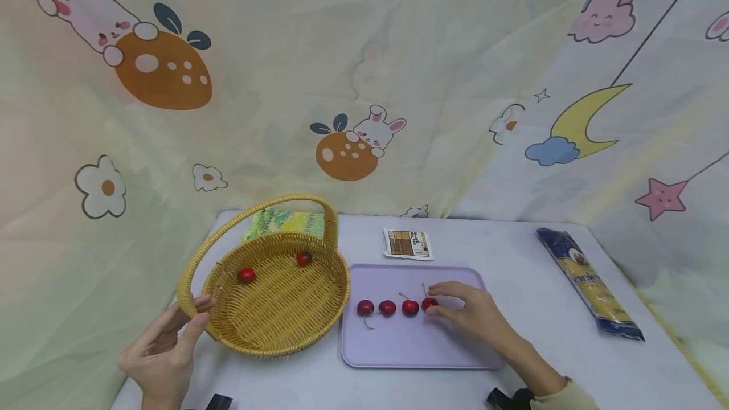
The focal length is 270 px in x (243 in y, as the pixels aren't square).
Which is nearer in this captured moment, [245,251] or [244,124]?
[244,124]

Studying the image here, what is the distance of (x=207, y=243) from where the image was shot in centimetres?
30.3

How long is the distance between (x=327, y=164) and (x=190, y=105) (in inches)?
10.47

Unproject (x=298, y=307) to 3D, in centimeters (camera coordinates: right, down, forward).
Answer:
(-12.4, 22.4, 51.7)

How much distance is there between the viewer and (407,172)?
1.949ft

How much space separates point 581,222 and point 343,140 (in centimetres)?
70.0

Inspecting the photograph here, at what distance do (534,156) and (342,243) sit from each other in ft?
1.593

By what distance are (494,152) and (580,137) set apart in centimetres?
16.0

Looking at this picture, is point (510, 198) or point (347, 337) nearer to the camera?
point (347, 337)

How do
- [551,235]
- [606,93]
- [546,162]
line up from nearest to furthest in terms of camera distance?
[606,93], [546,162], [551,235]

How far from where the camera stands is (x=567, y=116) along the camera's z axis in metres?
0.508

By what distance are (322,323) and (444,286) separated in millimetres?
238

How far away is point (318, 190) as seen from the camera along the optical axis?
0.636m

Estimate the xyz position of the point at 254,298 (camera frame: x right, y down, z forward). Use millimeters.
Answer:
(-215, 207, 525)

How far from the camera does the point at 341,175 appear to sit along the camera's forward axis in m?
0.592

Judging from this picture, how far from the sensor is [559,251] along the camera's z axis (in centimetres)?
63.5

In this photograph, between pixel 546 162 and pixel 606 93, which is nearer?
pixel 606 93

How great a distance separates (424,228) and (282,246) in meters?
0.355

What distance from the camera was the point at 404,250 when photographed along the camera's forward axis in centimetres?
63.4

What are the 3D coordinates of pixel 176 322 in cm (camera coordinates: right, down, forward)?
(-25.3, 17.8, 36.1)

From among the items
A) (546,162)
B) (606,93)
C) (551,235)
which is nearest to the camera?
(606,93)

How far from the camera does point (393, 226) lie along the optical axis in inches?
27.50

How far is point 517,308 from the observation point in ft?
1.816
